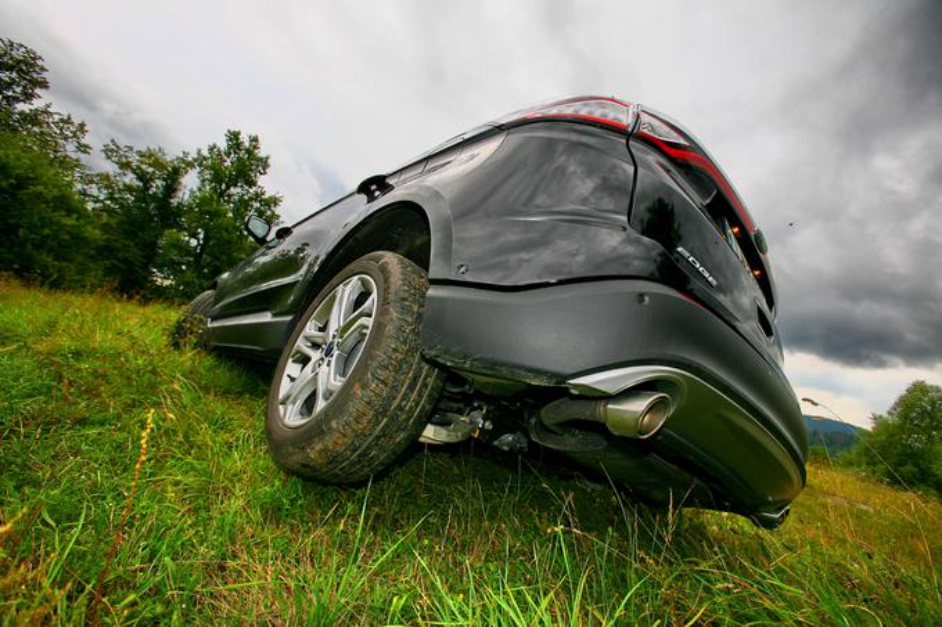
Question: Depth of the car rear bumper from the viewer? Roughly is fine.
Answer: The camera is 1.6 m from the car rear bumper.

